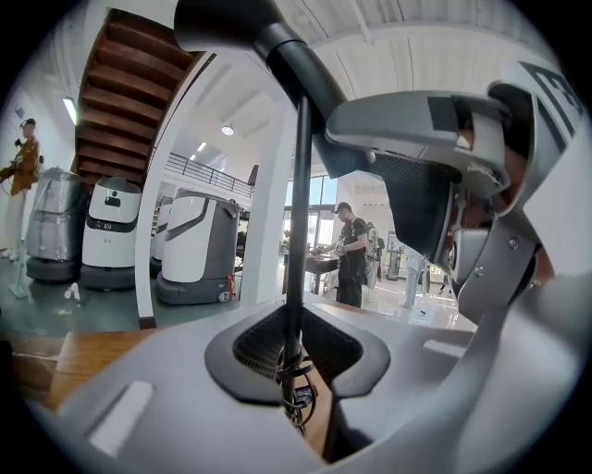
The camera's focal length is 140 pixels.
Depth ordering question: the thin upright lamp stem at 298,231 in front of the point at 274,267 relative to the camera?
Yes.
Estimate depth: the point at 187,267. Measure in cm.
101.3 centimetres.
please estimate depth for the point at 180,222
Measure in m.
1.001 metres.
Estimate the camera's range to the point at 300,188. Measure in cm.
9.7 centimetres.
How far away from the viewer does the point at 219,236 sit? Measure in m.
1.233 metres.
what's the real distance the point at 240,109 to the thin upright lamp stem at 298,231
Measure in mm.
6348 millimetres.
